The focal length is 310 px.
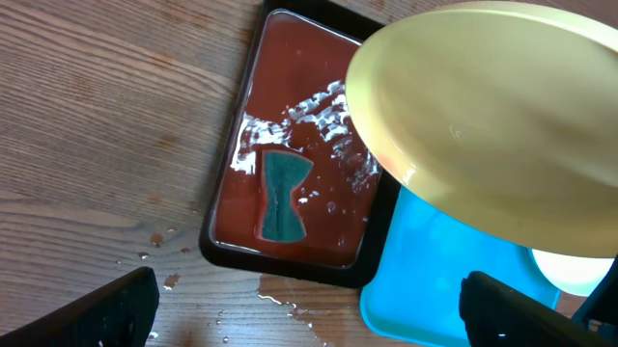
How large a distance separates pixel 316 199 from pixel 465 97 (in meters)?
0.201

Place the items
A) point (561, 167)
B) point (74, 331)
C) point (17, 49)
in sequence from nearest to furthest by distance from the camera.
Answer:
point (74, 331) < point (561, 167) < point (17, 49)

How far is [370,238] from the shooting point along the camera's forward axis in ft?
1.182

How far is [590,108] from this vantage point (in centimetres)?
14.3

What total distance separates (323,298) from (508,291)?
12.24 inches

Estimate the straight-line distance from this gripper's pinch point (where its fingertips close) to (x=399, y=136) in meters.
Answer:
0.160

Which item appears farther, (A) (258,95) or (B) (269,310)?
(B) (269,310)

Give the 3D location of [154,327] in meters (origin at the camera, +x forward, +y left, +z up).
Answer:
(0.318, 0.160, -0.157)

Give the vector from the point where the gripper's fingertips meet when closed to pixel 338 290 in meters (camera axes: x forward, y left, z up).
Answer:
(0.273, -0.034, -0.103)

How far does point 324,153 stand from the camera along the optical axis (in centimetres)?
34.5

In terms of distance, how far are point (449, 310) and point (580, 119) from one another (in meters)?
0.337

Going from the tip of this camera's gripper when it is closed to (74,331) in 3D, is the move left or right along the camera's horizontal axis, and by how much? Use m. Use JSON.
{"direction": "left", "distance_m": 0.047}

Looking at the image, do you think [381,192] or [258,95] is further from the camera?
[381,192]

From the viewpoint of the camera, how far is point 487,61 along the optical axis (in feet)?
0.486

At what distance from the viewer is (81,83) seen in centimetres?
28.3

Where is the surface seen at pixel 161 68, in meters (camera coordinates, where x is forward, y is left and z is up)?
(0.299, 0.142, 0.101)

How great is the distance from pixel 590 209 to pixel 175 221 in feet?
1.072

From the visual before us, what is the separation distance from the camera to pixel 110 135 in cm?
29.2

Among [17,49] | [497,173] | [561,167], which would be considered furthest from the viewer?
[17,49]

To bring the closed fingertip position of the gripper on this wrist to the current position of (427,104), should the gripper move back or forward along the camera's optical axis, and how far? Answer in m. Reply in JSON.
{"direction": "forward", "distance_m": 0.100}

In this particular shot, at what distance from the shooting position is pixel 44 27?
0.272 meters

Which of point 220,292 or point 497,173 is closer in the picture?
point 497,173

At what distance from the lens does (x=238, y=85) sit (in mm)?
319

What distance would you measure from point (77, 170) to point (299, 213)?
0.216m

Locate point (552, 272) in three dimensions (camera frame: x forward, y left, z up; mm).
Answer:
(444, -347, -140)

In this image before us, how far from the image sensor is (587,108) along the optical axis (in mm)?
144

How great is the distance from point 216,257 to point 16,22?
10.60 inches
